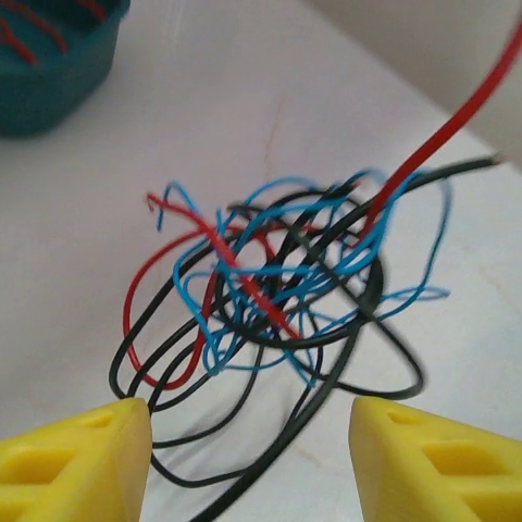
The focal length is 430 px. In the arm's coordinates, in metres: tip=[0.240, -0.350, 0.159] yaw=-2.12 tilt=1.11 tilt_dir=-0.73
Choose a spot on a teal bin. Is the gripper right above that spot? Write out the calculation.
Teal bin: at (23, 84)
Spot straight below the gripper: (154, 501)
Offset right in the image ≈ -0.109 m
Offset up in the image ≈ 0.201 m
Image right, in the arm's axes = (cos(yaw), sin(yaw)) = (cos(-2.12), sin(-2.12)) = (-0.522, -0.853)
Image up, in the arm's axes = (-sin(yaw), cos(yaw)) = (0.853, -0.522)
Move = offset right × image right + offset up × image up = -0.109 × (-0.522, -0.853) + 0.201 × (0.853, -0.522) = (0.228, -0.012) m
New position = tip + move = (0.240, -0.350) + (0.228, -0.012) = (0.468, -0.362) m
Length of the move = √(0.228² + (-0.012)²) = 0.228 m
Lined up (within 0.02 m)? 0.228 ≥ 0.02, so no
